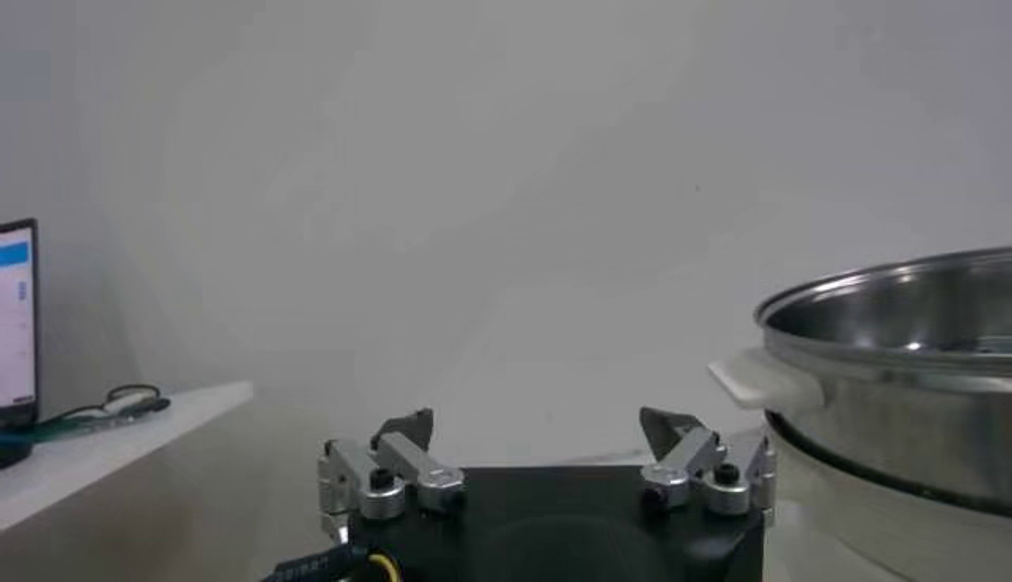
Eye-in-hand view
What size is the handle at (764, 383) along its longest edge? ~6.5 cm
Camera distance of the handle at (764, 383)? ~30.0 cm
